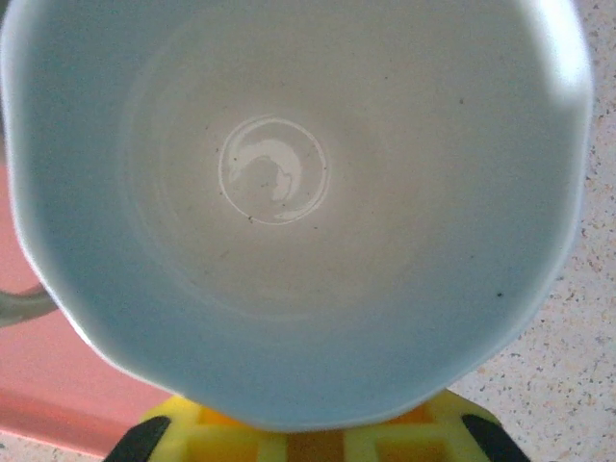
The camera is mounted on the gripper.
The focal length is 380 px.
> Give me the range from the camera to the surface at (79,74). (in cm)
5.9
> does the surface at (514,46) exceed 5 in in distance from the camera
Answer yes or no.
no
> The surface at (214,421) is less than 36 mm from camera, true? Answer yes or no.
no
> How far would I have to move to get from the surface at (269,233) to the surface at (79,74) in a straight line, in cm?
9.7
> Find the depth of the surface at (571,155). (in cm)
6.4
